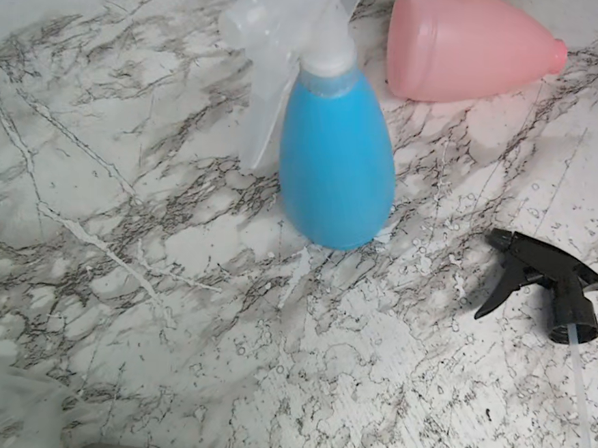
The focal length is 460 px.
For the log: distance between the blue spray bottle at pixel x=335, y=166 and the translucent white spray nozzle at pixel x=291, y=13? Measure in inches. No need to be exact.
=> I'd say 4 in.
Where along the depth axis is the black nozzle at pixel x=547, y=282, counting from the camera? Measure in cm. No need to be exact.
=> Roughly 30 cm.
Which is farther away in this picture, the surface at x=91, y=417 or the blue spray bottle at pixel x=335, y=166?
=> The farther one is the surface at x=91, y=417.
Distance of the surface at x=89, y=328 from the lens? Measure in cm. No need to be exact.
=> Maybe 33 cm.
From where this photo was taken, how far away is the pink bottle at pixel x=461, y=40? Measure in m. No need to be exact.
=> It's 0.34 m away.
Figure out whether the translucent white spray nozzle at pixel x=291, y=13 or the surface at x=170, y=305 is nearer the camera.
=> The translucent white spray nozzle at pixel x=291, y=13 is closest.
